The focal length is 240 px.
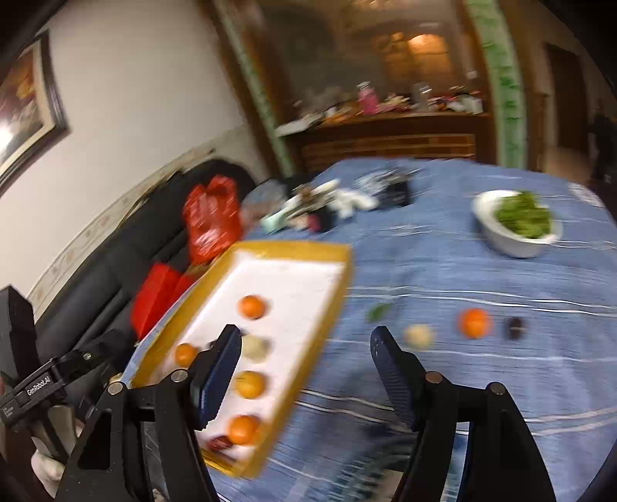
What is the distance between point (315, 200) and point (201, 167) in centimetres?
116.4

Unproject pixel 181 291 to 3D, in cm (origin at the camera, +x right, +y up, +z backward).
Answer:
(-47.3, -9.6, -81.6)

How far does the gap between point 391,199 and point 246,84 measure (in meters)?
1.528

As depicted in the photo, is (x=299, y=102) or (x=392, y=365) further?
(x=299, y=102)

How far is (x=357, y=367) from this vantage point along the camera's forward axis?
0.228 m

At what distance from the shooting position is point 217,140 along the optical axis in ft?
4.793

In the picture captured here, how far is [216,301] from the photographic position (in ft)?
1.258

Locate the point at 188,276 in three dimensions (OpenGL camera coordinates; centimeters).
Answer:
(-47.2, -3.9, -87.9)

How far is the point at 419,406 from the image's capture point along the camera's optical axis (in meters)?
0.061

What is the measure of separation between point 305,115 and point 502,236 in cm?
143.9

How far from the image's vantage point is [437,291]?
26.2 centimetres

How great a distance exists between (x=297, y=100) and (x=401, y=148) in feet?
2.617

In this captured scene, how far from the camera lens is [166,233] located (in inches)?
42.37

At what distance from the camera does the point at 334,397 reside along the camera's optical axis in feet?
0.690

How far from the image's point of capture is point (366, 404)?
194 mm

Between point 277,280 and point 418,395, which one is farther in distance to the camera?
point 277,280

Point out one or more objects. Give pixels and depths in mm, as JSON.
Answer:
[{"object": "pale fruit", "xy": [418, 336], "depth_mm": 217}, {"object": "tray", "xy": [309, 247], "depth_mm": 362}]

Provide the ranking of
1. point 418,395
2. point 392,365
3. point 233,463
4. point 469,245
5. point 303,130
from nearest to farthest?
point 418,395
point 392,365
point 233,463
point 469,245
point 303,130
